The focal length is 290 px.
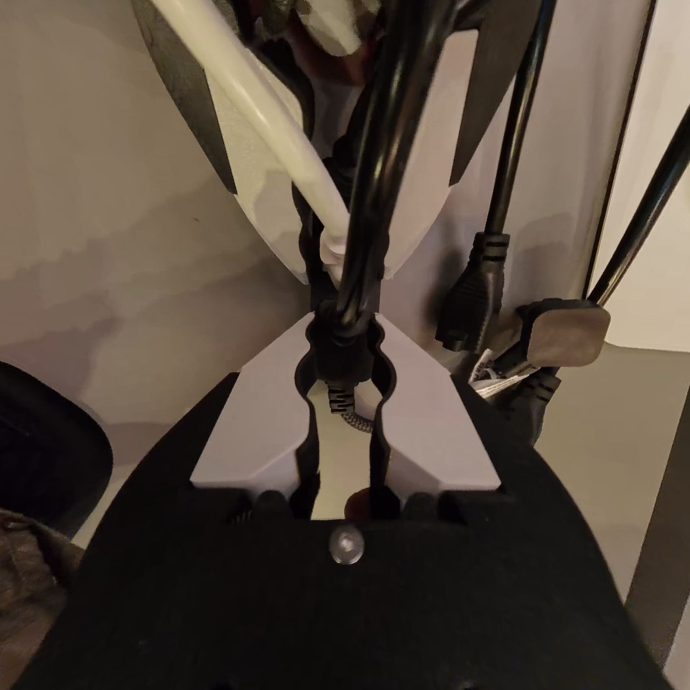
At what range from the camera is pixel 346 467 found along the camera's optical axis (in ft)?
0.67

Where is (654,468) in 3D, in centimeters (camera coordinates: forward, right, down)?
(20.4, 21.8, 8.7)

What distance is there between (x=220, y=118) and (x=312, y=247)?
0.178 ft

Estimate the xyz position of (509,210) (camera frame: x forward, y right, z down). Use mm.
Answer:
(173, 98, -80)

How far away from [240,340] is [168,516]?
14.0 cm

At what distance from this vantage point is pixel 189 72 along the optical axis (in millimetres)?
79

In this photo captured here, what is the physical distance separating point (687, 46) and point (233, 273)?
0.911 feet

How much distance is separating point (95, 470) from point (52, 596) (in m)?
0.09

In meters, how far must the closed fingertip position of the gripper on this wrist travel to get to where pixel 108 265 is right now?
0.15

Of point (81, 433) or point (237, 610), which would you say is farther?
point (81, 433)

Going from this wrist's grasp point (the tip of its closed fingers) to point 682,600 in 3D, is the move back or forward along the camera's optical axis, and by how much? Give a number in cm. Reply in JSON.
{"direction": "forward", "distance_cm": 7.1}

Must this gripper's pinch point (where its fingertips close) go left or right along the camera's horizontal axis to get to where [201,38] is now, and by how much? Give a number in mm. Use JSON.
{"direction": "left", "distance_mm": 27}

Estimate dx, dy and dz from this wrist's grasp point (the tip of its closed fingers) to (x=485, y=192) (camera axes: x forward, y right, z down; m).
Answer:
(0.019, 0.083, -0.076)

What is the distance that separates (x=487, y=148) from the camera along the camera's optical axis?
16.7 cm

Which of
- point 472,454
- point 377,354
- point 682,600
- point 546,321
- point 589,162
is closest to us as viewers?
point 472,454

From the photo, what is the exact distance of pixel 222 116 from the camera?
88mm

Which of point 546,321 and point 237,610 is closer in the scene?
point 237,610

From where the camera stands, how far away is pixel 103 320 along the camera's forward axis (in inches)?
7.28

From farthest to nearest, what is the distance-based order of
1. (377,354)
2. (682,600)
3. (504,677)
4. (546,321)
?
1. (682,600)
2. (546,321)
3. (377,354)
4. (504,677)

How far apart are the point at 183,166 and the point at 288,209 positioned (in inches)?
4.18

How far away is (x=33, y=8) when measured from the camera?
0.15m

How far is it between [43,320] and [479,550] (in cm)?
25.9

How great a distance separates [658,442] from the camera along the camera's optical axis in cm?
20.0

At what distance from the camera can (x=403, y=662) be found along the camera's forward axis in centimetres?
3.8

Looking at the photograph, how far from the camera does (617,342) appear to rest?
184 mm

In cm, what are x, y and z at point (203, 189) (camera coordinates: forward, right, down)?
(17.1, -8.4, -9.2)

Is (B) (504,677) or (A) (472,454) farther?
(A) (472,454)
